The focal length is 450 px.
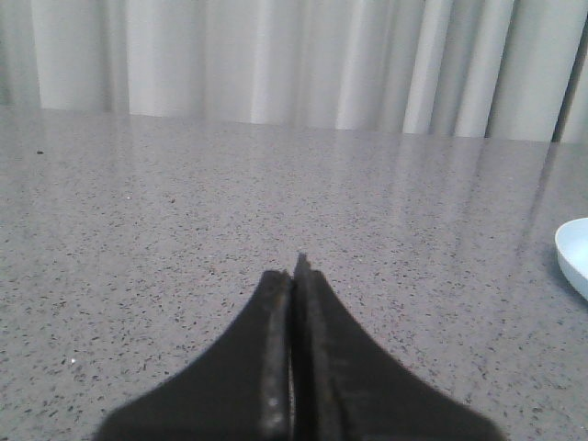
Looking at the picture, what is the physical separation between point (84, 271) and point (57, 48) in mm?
489

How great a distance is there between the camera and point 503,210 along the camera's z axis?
17.07 inches

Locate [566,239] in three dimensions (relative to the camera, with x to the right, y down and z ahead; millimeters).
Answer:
(204, 29, 341)

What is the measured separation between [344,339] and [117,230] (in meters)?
0.29

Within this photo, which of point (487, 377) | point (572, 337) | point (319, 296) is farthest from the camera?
point (572, 337)

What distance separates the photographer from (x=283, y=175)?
48.5 centimetres

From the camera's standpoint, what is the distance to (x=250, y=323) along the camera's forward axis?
0.09 metres

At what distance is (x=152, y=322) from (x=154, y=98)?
50.0 centimetres

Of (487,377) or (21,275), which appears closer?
(487,377)

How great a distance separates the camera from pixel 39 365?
0.21 metres

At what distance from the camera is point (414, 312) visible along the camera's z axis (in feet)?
0.88

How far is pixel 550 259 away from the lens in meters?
0.35

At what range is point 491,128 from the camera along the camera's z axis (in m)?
0.73

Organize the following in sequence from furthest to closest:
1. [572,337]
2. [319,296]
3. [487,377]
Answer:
[572,337]
[487,377]
[319,296]

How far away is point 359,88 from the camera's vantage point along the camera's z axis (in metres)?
0.69

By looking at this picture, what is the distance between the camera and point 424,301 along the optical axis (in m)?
0.28

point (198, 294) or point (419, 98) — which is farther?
point (419, 98)

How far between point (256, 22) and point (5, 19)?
0.36 metres

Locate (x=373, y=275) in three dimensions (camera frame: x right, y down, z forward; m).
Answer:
(0.053, 0.051, 0.306)

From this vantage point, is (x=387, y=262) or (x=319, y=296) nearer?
(x=319, y=296)

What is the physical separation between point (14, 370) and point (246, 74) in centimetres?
54.6

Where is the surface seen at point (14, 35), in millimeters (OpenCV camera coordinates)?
(-403, -237, 653)

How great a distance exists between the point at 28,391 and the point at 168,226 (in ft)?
0.55
